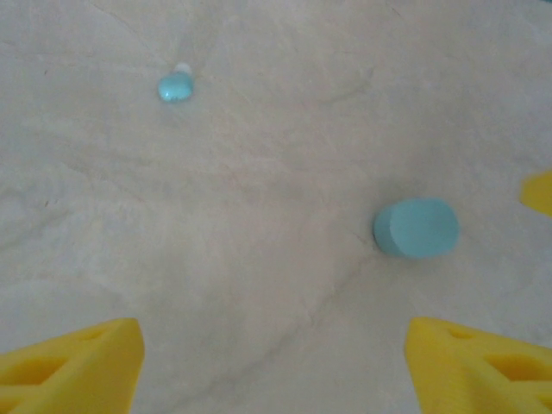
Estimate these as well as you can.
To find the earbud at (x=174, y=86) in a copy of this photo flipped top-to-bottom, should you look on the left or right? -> left
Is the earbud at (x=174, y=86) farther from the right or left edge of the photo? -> right
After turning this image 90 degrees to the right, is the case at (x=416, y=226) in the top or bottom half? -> bottom
